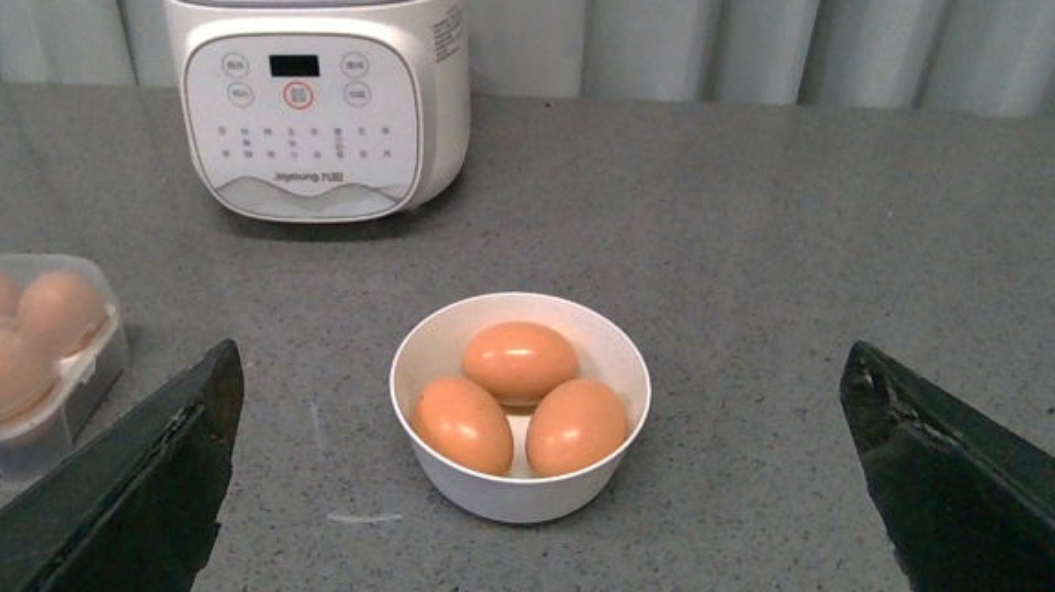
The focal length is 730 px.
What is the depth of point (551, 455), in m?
0.312
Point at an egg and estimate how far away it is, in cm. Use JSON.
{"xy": [457, 416], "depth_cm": 32.0}
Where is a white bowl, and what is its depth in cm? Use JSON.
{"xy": [518, 497], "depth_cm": 30.0}
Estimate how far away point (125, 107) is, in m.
0.725
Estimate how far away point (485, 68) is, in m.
0.732
